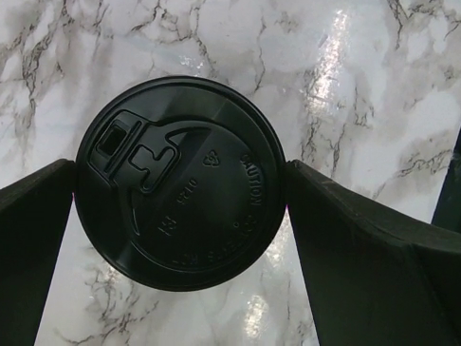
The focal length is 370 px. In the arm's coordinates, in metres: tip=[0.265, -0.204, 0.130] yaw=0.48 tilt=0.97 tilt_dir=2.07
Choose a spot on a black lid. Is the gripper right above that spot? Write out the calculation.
Black lid: at (179, 198)
Going straight down, the gripper lands at: (178, 169)
Offset right in the image: about 0.001 m
Offset up in the image: about -0.012 m
Image right, in the arm's axes = (cos(yaw), sin(yaw)) = (cos(0.48), sin(0.48)) = (0.887, 0.462)
Image up, in the arm's axes = (-sin(yaw), cos(yaw)) = (-0.462, 0.887)
Move = offset right * image right + offset up * image up = 0.001 * (0.887, 0.462) + (-0.012) * (-0.462, 0.887) = (0.006, -0.010) m
Target = tip + move = (0.265, -0.204) + (0.006, -0.010) = (0.271, -0.214) m
Distance to move = sqrt(0.006^2 + (-0.010)^2) = 0.012 m
Lined up (within 0.02 m)? 0.012 < 0.02, so yes
